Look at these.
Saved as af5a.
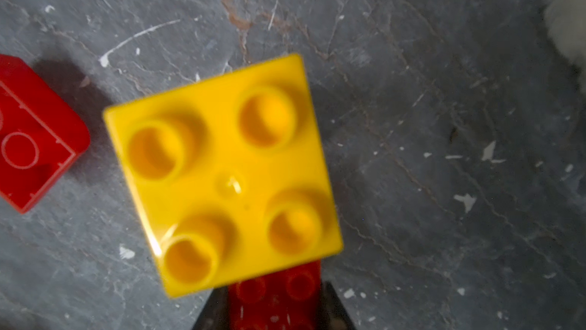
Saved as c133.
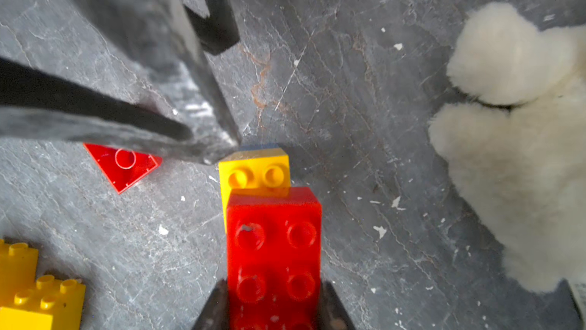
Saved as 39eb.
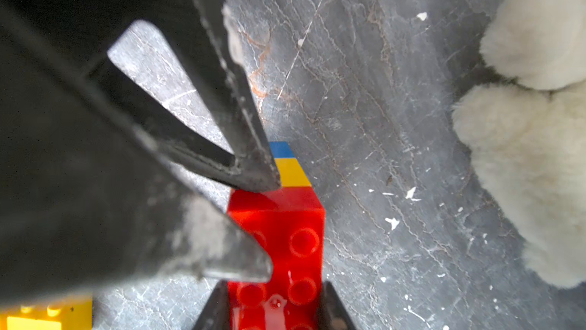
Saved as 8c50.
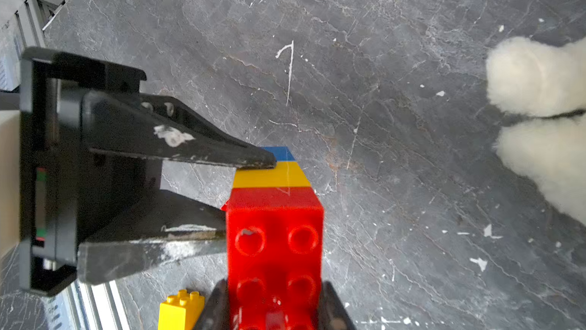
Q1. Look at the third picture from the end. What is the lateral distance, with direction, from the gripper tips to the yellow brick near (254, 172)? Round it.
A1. Left 1 centimeter

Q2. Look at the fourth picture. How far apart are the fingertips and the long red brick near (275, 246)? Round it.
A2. 3 centimeters

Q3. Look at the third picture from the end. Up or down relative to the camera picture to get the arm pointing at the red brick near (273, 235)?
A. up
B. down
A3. A.

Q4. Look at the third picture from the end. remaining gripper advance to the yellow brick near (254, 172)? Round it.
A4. 3 centimeters

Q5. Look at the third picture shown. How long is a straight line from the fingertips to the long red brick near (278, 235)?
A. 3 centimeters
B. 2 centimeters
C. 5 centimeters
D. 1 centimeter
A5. A.

